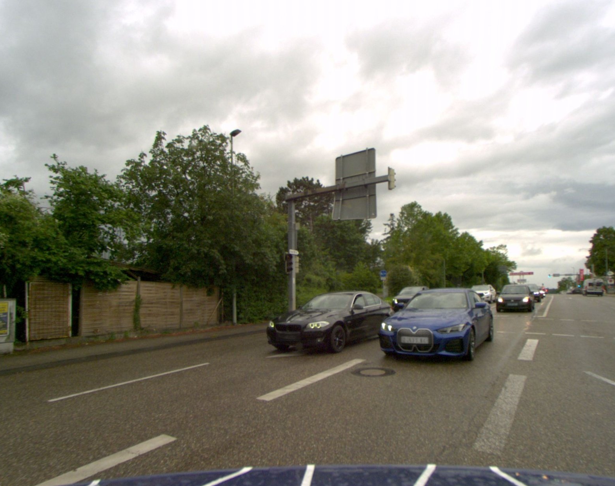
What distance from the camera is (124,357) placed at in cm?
943

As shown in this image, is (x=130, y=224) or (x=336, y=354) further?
(x=130, y=224)

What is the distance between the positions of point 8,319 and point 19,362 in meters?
1.20

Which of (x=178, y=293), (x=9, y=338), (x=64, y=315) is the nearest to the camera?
(x=9, y=338)

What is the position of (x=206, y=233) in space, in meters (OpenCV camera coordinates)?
(-4.84, -0.37, 17.27)

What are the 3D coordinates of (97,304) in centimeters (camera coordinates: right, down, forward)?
(-668, 200, 1129)

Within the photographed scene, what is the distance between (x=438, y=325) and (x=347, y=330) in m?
2.44

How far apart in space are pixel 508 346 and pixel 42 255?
40.0 feet

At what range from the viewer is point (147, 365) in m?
8.33

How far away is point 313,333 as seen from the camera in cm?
799

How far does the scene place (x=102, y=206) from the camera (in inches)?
499

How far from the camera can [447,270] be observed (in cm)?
4786

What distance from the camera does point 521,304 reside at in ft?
60.2

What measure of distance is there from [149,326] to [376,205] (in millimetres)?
10132

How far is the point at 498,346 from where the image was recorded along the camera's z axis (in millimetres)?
8808

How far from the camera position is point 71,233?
39.7 ft

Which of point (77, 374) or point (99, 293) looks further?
point (99, 293)

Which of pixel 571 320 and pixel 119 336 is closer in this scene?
pixel 119 336

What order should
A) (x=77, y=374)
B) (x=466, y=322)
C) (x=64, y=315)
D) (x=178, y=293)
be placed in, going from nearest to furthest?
(x=466, y=322) < (x=77, y=374) < (x=64, y=315) < (x=178, y=293)

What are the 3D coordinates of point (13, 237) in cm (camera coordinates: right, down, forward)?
(-752, -11, 929)

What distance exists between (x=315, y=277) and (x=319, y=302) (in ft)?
51.3

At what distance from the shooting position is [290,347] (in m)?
8.01

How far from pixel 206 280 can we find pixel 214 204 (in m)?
3.14
